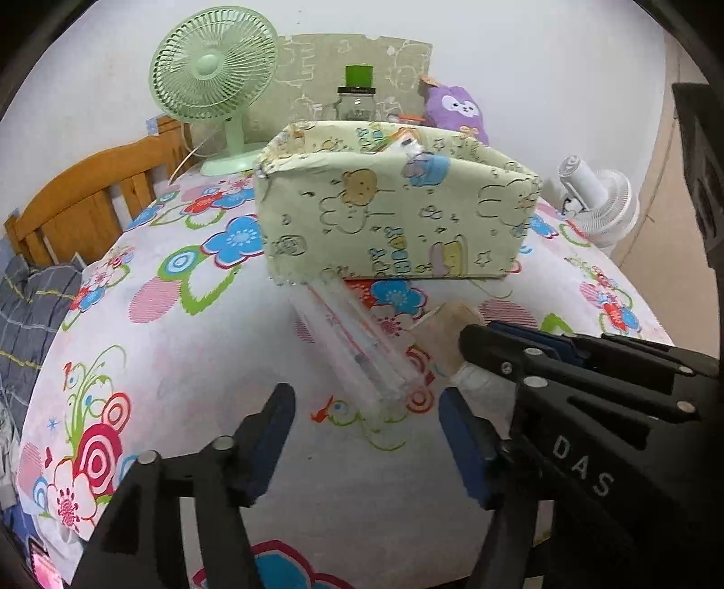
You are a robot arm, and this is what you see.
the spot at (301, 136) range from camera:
234 millimetres
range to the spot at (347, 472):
119 millimetres
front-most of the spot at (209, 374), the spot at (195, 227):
The spot at (209, 374)
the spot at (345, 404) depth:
145 millimetres
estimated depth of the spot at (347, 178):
143 millimetres
